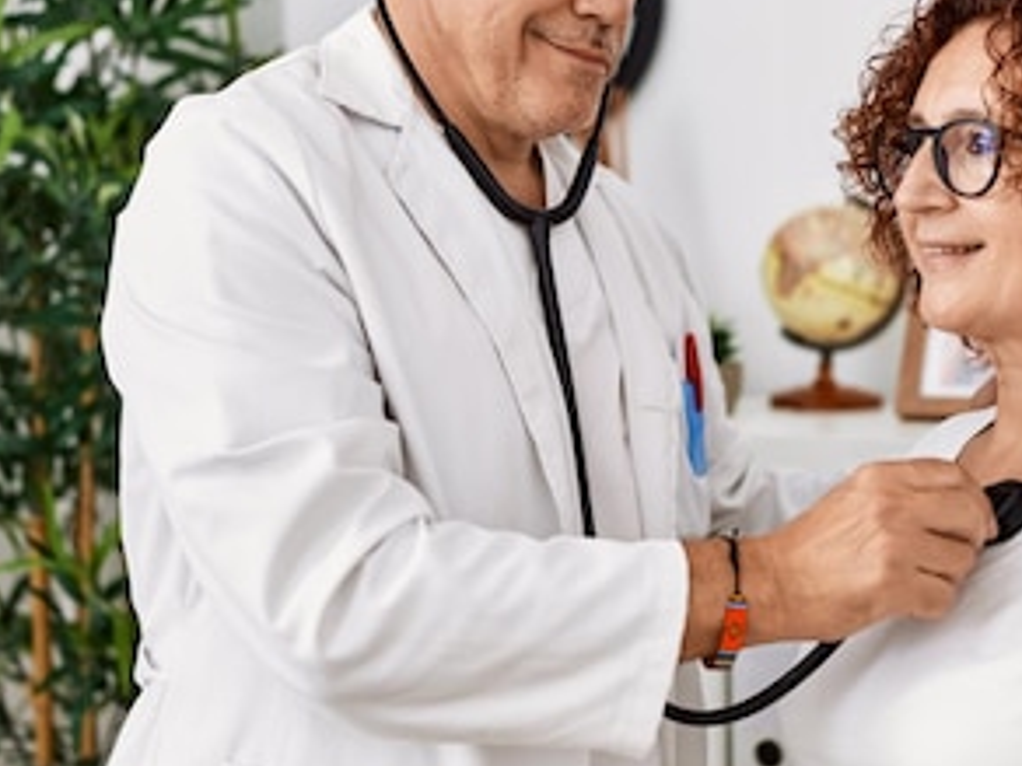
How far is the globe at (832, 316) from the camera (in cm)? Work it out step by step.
Edges: (832, 202), (832, 412)
True size ≈ 23.5 cm
Apparent size = 412 - 202 = 210 px
Focal length ≈ 2170 px
Distance = focal length · true size / apparent size = 2170 · 23.5 / 210 = 242.8 cm
